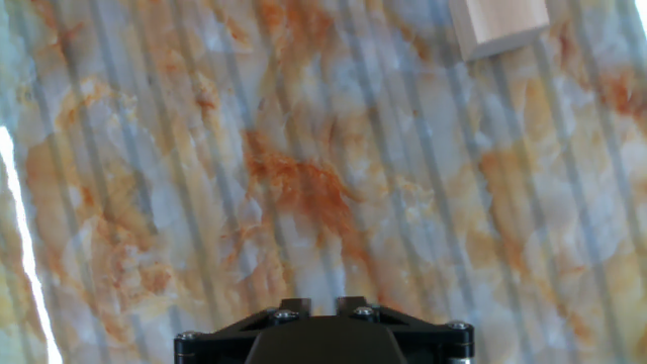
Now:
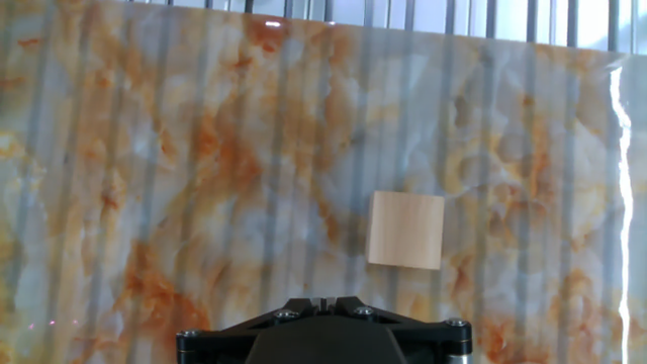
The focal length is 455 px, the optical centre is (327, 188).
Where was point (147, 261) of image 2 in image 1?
[260, 144]
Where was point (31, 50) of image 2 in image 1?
out of view
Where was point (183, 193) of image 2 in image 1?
[268, 70]
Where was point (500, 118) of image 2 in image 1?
out of view
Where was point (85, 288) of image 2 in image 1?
[214, 189]
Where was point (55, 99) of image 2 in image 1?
[118, 30]
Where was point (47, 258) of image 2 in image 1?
[169, 175]
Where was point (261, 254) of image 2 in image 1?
[362, 98]
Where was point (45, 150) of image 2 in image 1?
[128, 79]
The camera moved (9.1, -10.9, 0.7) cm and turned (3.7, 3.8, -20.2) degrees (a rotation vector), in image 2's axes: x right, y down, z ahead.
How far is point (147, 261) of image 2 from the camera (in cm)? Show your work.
Same point in image 1: (260, 144)
Lens distortion: small
With the camera's turn undone = (260, 144) rotated by (-3.7, -3.8, 20.2) degrees = (244, 147)
Parallax in y = 147 - 261 = -114 px
Pixels from centre = 147 - 188 = -41 px
Depth = (focal length * move down - pixels from centre * move ahead) / parallax = (455 * (-10.9) - (-41) * 0.7) / (-114) = (-4959.5 - (-28.7)) / (-114) = -4930.8 / (-114) = 43.3 cm
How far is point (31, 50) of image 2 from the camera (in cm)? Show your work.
Same point in image 1: out of view, so can't triangulate
Estimated depth ≈ 45.5 cm
